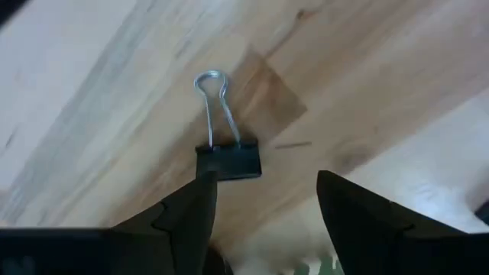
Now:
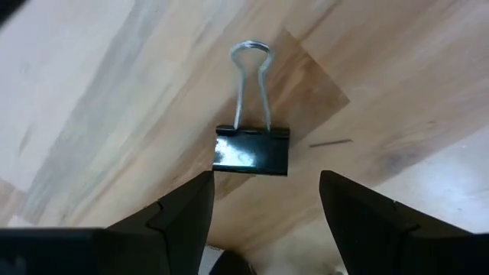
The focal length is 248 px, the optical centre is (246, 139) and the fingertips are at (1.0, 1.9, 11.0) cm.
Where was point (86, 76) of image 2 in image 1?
[73, 85]
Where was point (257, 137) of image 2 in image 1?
[230, 151]
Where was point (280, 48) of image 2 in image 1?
[248, 64]
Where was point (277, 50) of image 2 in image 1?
[246, 66]
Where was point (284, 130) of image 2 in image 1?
[253, 139]
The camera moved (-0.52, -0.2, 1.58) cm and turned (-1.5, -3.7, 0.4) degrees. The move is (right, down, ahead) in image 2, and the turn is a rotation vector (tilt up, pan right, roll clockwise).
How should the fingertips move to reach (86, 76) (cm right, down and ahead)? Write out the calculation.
In image 1: (73, 85)
Lens distortion: small
With the camera's turn undone = (73, 85) rotated by (1.5, 3.7, -0.4) degrees = (95, 82)
Parallax in x = 95 − 86 = 9 px, too small to triangulate
Depth by eye ≈ 11.1 cm
Right of the camera = (x − centre x) × depth ÷ focal length = (86 − 246) × 11.1 ÷ 248 = -7.2 cm
Down from the camera = (y − centre y) × depth ÷ focal length = (76 − 139) × 11.1 ÷ 248 = -2.8 cm
From the fingertips = (right, down, depth) − fingertips = (-7.2, -2.8, 11.1) − (1.0, 1.9, 11.0) = (-8.2, -4.7, 0.1) cm
Between the fingers? no
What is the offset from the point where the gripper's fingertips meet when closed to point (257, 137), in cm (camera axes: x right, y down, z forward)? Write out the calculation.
In image 1: (230, 151)
Lens distortion: small
With the camera's turn undone = (230, 151) rotated by (1.5, 3.7, -0.4) degrees = (246, 145)
Parallax in x = 246 − 257 = -11 px
Pixels from centre = 246 − 246 = 0 px
Depth = (focal length × move right − pixels from centre × move ahead) ÷ parallax = (248 × (-0.52) − 0 × 1.58) ÷ (-11) = (-128.96 − 0) ÷ (-11) = -128.96 ÷ (-11) = 11.7 cm
Right of the camera = (x − centre x) × depth ÷ focal length = (257 − 246) × 11.7 ÷ 248 = 0.5 cm
Down from the camera = (y − centre y) × depth ÷ focal length = (137 − 139) × 11.7 ÷ 248 = -0.1 cm
From the fingertips = (right, down, depth) − fingertips = (0.5, -0.1, 11.7) − (1.0, 1.9, 11.0) = (-0.5, -2.0, 0.7) cm
Between the fingers? maybe
